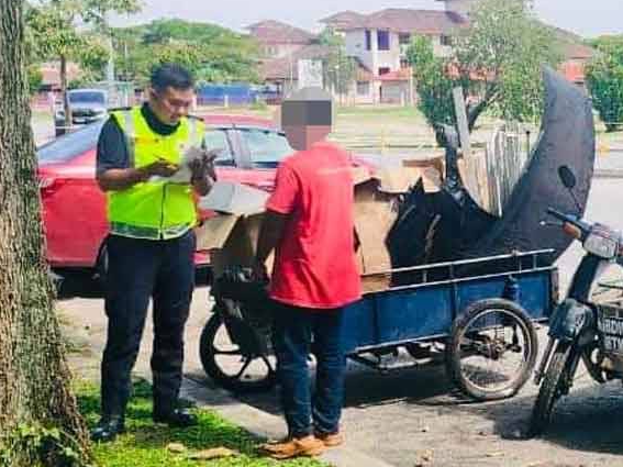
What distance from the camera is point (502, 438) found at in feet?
17.1

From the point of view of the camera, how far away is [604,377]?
5.19m

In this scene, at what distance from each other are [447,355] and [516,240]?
600 millimetres

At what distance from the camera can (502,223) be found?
5572 mm

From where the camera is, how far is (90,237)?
15.2 ft

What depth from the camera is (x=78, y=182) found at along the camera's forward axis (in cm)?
449

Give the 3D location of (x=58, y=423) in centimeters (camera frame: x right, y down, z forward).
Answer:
(-81, 61, 414)

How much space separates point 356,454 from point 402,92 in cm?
152

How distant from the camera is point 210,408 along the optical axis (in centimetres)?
544

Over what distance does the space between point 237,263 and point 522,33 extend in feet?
5.09

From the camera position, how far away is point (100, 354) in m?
4.61

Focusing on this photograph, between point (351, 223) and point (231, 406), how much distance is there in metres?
1.15

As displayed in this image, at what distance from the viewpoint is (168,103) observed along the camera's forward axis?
4.18m

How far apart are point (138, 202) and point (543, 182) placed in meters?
1.71

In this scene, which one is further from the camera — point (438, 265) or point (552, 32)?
point (438, 265)

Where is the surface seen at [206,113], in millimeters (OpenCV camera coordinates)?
(-346, -394, 4238)

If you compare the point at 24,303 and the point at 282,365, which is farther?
the point at 282,365

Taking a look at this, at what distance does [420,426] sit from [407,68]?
1.70 meters

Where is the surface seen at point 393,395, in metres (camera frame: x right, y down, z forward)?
(0.37, 0.72, 5.69)

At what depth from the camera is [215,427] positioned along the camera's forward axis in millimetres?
5135
